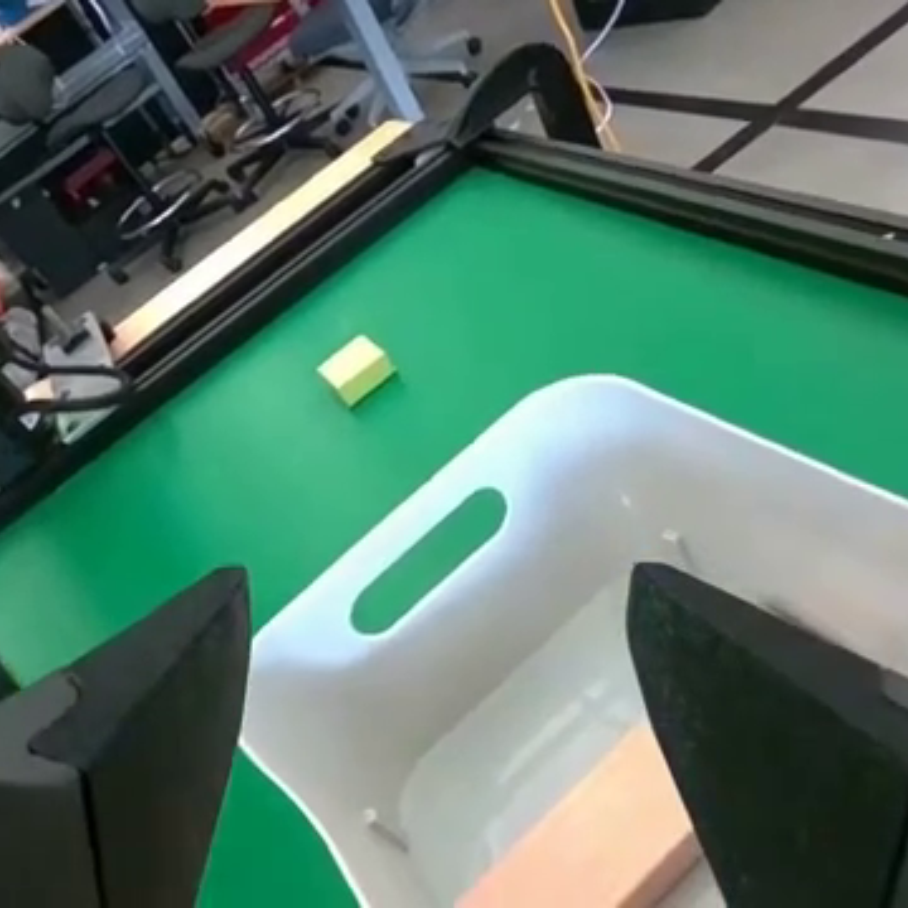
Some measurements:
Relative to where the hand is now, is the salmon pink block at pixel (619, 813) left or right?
Right.
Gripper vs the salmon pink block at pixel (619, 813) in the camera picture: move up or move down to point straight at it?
Down.
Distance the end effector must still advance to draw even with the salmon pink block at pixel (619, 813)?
0.064 metres.
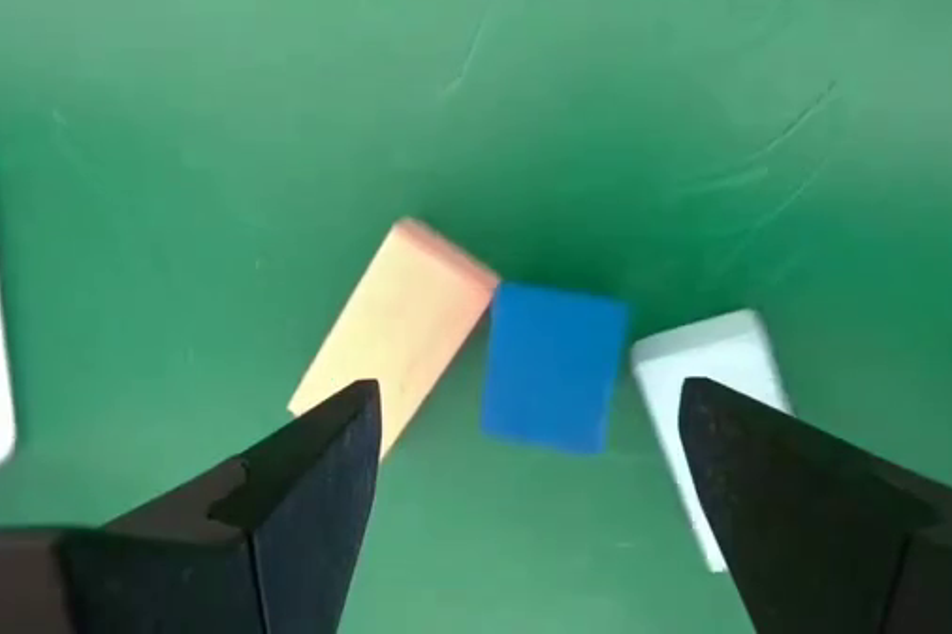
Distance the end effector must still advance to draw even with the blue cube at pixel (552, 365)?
0.028 metres.
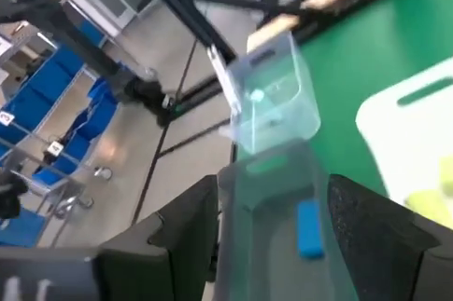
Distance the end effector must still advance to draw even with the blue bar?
0.193 metres.
